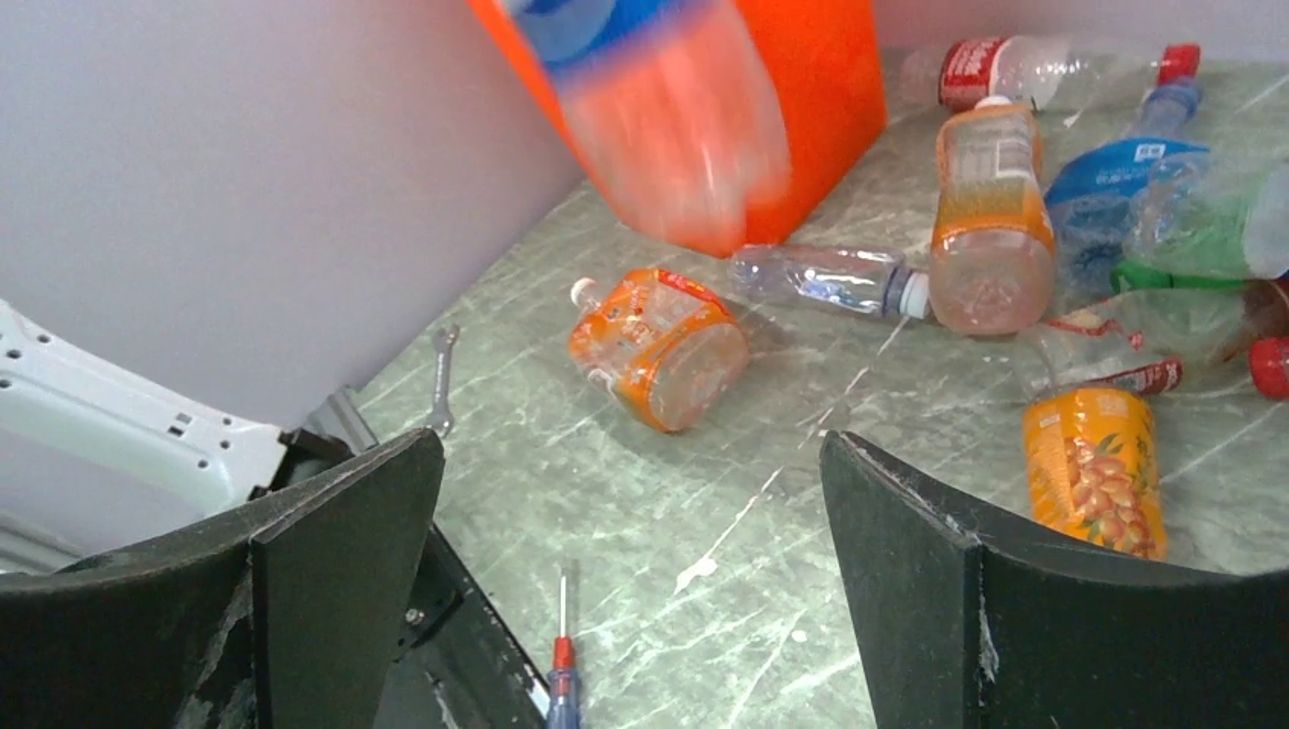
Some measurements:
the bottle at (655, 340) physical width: 11.6 centimetres.
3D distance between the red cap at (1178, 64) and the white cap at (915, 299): 27.7 centimetres.
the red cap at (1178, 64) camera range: 49.3 centimetres.
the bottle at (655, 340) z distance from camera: 51.6 centimetres.
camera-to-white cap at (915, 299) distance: 47.3 centimetres.
